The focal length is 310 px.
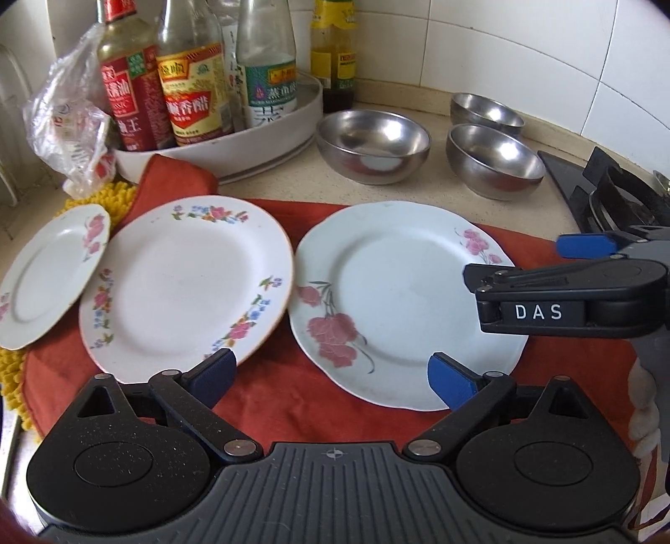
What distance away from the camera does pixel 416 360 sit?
191 millimetres

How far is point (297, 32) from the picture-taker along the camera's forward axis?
1.303 ft

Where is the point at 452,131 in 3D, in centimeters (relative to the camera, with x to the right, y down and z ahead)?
(13.5, -17.2, 30.8)

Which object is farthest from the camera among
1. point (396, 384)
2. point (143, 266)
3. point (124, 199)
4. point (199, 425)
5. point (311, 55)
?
point (311, 55)

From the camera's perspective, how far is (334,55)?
0.362m

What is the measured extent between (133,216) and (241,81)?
173 millimetres

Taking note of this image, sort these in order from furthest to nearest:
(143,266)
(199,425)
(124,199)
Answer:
1. (124,199)
2. (143,266)
3. (199,425)

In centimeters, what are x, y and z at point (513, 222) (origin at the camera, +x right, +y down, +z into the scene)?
(19.3, -6.5, 29.5)

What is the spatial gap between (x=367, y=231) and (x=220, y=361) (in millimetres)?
168

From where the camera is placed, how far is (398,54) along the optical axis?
0.409 meters

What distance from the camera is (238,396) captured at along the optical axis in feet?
0.589

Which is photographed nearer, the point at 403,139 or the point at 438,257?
the point at 438,257

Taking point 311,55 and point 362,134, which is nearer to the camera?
point 362,134

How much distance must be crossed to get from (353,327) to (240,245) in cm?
11.1

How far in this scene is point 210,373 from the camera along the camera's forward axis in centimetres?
11.5

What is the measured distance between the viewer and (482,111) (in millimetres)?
392

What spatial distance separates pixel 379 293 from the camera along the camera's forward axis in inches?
8.79

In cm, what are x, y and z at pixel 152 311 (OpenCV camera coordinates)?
(-13.4, 2.2, 20.4)

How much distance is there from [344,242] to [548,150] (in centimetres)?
47.3

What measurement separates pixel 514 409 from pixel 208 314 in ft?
0.626

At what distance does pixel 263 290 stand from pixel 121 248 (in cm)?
14.3

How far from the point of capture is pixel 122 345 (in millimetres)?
180

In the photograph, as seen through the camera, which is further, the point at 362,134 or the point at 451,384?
the point at 362,134
